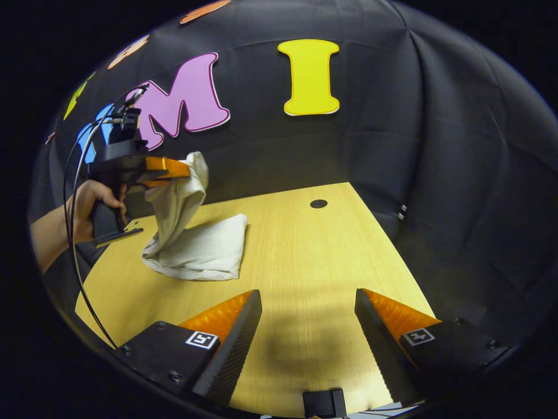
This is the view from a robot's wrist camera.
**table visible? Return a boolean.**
true

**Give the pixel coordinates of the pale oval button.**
This photo doesn't show any pale oval button.

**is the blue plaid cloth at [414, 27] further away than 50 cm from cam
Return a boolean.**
This image doesn't seem to have a blue plaid cloth in it.

